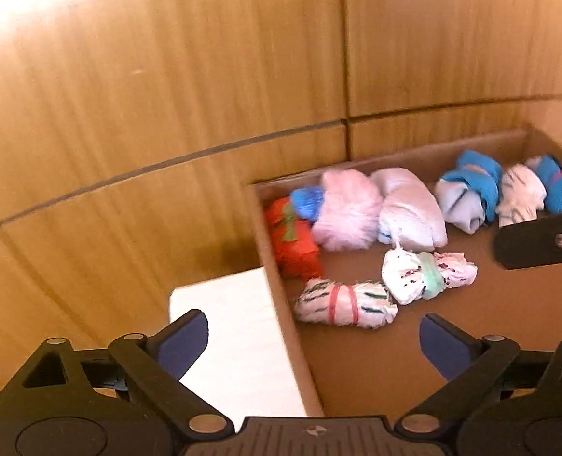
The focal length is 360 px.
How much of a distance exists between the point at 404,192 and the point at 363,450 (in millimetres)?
236

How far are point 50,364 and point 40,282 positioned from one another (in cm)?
30.4

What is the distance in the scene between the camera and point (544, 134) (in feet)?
0.993

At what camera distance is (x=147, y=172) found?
0.274 meters

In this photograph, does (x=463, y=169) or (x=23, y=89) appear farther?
(x=463, y=169)

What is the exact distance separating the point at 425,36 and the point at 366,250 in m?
0.182

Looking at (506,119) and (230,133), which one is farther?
(506,119)

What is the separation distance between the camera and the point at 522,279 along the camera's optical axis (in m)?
0.245

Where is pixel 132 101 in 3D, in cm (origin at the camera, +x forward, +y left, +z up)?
(23.0, 10.6, 8.9)

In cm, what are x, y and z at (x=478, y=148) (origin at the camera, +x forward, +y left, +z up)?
(32.0, -19.8, 8.3)

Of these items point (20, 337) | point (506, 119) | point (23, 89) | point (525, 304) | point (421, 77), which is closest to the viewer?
point (23, 89)

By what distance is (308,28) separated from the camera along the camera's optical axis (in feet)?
0.726

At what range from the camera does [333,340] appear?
0.785 feet

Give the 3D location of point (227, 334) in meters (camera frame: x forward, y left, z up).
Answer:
(0.258, 0.041, -0.079)

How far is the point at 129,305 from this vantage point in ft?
1.233

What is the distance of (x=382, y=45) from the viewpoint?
239mm

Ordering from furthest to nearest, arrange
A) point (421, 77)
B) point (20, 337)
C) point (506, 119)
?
point (20, 337) → point (506, 119) → point (421, 77)

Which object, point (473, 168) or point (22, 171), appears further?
point (473, 168)

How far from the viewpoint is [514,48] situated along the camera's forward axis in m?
0.250

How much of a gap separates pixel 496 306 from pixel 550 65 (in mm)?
259

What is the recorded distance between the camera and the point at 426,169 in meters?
0.323

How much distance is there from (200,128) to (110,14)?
0.111 metres

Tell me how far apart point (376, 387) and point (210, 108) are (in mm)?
224
